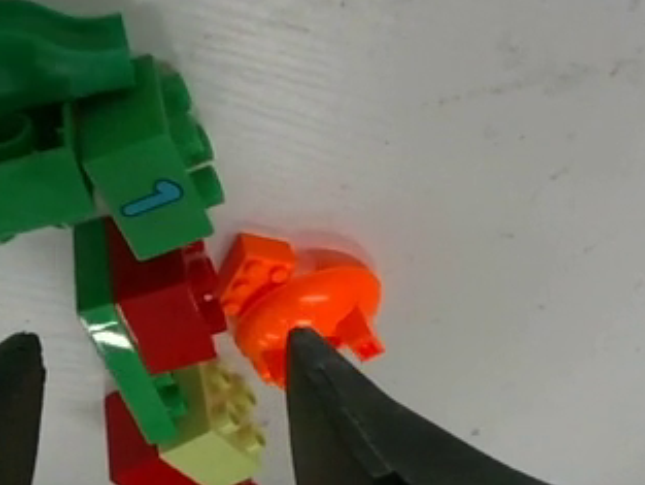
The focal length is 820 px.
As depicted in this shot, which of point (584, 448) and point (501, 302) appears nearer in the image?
point (501, 302)

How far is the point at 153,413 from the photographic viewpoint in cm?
22.6

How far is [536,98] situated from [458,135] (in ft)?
0.07

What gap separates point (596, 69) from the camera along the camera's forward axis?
0.22 metres

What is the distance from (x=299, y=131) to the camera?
20.8 centimetres

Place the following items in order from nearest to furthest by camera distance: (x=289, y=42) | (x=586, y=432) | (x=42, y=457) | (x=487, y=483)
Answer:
(x=487, y=483), (x=289, y=42), (x=42, y=457), (x=586, y=432)

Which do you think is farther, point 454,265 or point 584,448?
point 584,448

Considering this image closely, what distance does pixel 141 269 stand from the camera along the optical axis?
198 mm

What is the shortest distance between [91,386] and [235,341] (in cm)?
5.5

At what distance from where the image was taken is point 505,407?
1.073ft

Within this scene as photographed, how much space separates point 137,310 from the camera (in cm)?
19.5

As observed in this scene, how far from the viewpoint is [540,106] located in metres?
0.22

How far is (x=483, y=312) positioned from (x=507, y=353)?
0.094ft

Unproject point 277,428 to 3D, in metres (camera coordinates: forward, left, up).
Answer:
(0.304, 0.017, -0.069)

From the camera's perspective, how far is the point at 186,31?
18.0 centimetres

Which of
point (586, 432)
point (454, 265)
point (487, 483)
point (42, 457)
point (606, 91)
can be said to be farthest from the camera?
point (586, 432)

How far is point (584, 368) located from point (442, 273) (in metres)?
0.09

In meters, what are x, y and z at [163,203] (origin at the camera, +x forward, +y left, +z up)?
(0.173, 0.034, 0.008)

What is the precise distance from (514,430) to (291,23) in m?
0.22

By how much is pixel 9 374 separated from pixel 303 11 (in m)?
0.11

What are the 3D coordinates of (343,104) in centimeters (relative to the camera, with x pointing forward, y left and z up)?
(20.6, -0.5, 3.4)

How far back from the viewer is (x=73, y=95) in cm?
16.7

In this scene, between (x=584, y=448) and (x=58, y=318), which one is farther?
(x=584, y=448)
